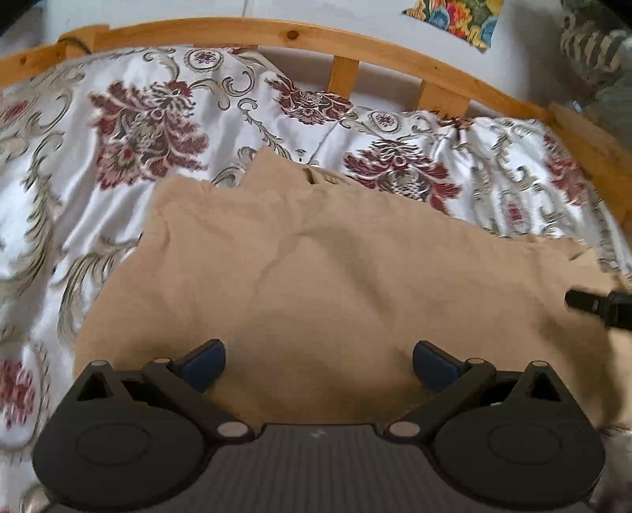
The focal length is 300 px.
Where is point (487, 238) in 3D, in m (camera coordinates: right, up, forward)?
(0.170, 0.036, 0.264)

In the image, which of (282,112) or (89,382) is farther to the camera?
(282,112)

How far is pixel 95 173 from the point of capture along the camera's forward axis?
20.4 centimetres

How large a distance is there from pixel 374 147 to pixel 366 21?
0.34 m

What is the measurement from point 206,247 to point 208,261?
0.01m

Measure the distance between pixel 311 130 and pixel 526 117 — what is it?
0.57m

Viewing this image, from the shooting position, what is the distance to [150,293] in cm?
16.0

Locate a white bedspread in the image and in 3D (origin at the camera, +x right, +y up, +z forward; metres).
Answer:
(166, 118), at (-0.183, 0.185, 0.283)

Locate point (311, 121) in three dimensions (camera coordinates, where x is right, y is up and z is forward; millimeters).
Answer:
(-12, 235, 416)

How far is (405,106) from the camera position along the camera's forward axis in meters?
0.54

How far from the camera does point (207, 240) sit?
21.2 cm

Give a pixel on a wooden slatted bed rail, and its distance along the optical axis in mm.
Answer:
(355, 43), 421 mm

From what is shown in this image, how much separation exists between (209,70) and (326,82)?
23.9 centimetres

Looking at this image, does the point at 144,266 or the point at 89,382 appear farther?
the point at 144,266

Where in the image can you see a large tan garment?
[316,272]

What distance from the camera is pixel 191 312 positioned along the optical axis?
0.16 meters

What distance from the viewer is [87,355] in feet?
0.37

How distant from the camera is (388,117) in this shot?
47.5 cm

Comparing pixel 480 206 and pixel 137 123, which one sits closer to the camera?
pixel 137 123

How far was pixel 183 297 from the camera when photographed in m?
0.17
